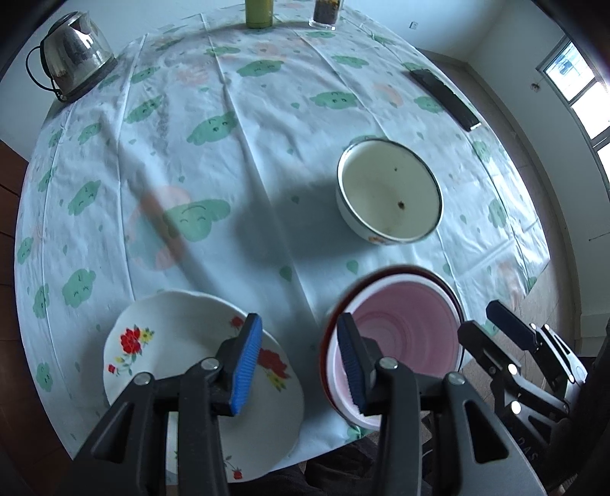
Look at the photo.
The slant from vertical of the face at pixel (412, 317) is 35 degrees.
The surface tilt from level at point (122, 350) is 33 degrees.
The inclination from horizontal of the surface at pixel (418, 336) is 56 degrees.
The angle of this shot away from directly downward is 15 degrees.
